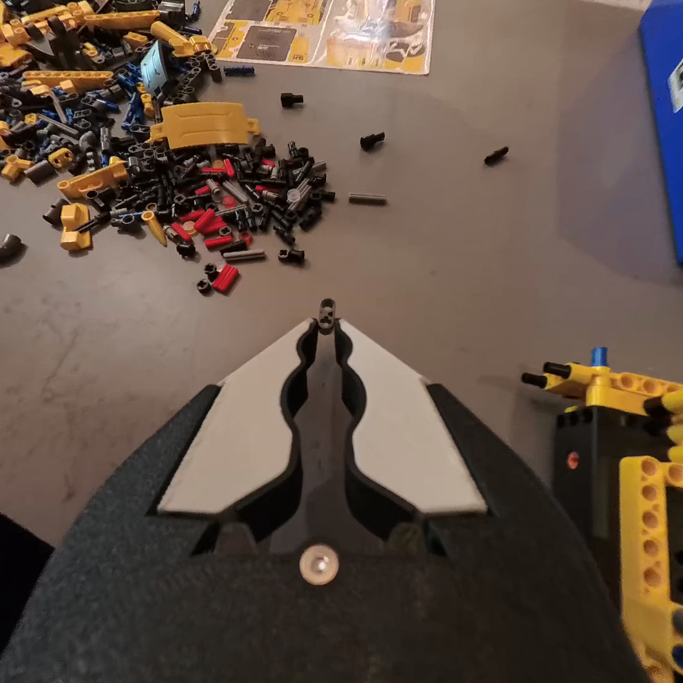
Which is farther away in this picture, point x=19, y=169 or point x=406, y=341?

point x=19, y=169

Of point x=651, y=199 and point x=85, y=350, which lies nearer to the camera?

point x=85, y=350

Of the two, point x=16, y=251 and point x=510, y=74, which is closest to the camera?

point x=16, y=251

Give me the range from the camera to point x=411, y=142. Report lengths in millimetres. Digits only.

240

